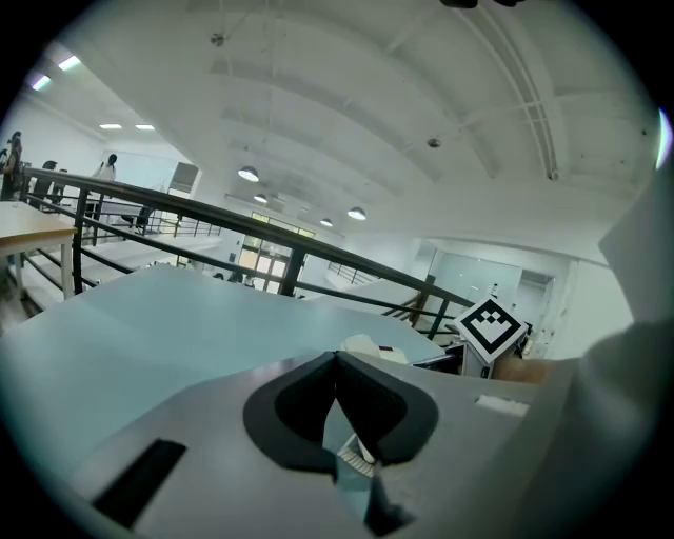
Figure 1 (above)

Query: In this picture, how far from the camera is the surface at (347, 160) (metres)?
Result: Approximately 3.85 metres.
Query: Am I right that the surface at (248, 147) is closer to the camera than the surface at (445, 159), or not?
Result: No
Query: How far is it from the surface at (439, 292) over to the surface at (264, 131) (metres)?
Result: The distance is about 5.09 metres.
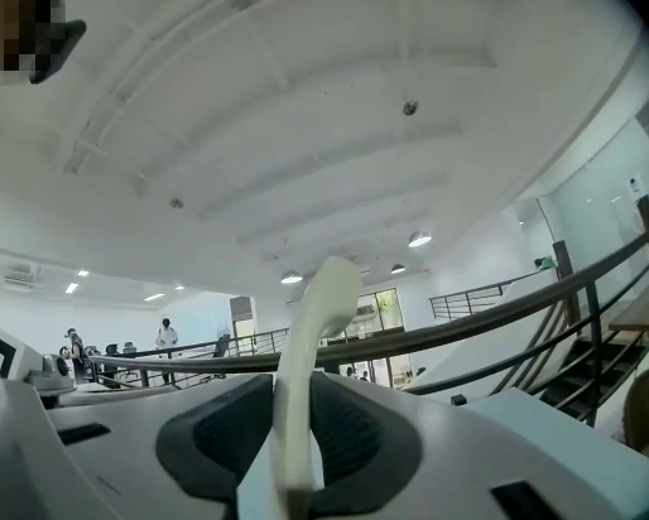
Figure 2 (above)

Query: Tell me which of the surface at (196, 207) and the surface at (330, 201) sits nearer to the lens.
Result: The surface at (196, 207) is nearer.
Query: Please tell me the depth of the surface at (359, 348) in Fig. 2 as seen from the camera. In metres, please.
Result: The camera is 0.67 metres from the surface at (359, 348) in Fig. 2.
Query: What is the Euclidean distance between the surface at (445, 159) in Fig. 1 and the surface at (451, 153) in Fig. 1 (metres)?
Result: About 0.23 metres, straight-line.
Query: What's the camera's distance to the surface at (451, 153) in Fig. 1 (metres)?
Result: The camera is 2.37 metres from the surface at (451, 153) in Fig. 1.
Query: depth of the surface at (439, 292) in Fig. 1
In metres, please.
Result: I'd say 1.20 metres.
